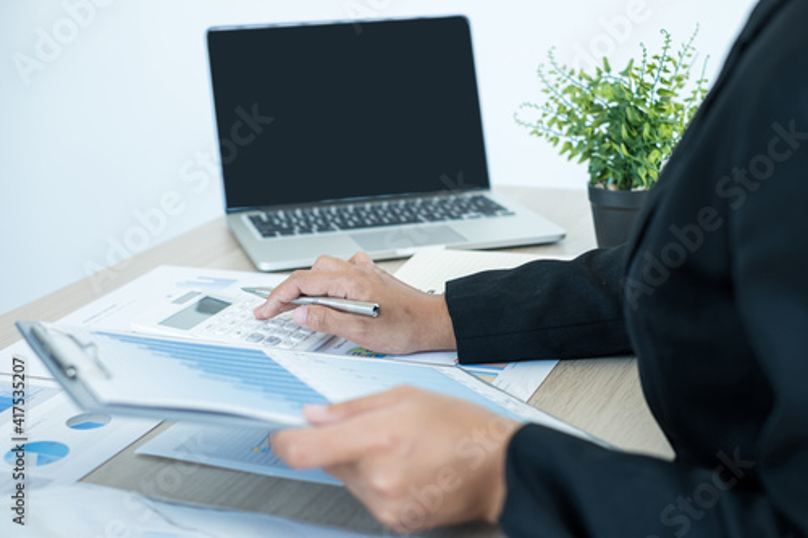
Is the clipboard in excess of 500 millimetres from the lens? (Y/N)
Y
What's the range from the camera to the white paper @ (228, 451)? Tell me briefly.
Close to 905 millimetres.
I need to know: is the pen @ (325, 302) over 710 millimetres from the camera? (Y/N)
Y
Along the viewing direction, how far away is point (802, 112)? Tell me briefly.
The depth is 782 millimetres.
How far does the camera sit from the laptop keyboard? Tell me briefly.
1392 millimetres or so.
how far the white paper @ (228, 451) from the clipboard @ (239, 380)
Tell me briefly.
My estimate is 78 millimetres.
